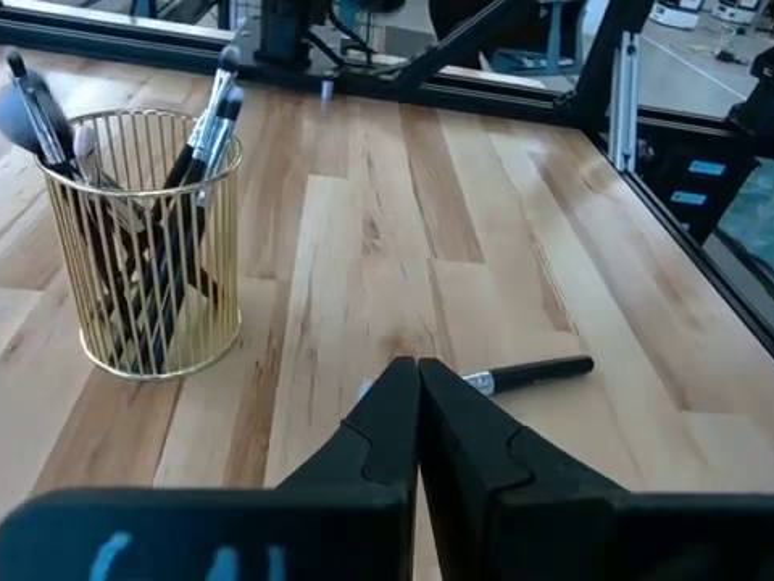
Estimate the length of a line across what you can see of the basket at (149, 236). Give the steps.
True span: about 12.6 cm
Edges: (141, 110), (141, 380)
Span in the image = 380 - 110 = 270 px
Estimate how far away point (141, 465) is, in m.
0.212
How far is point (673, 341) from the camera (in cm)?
33.3
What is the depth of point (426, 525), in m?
0.212
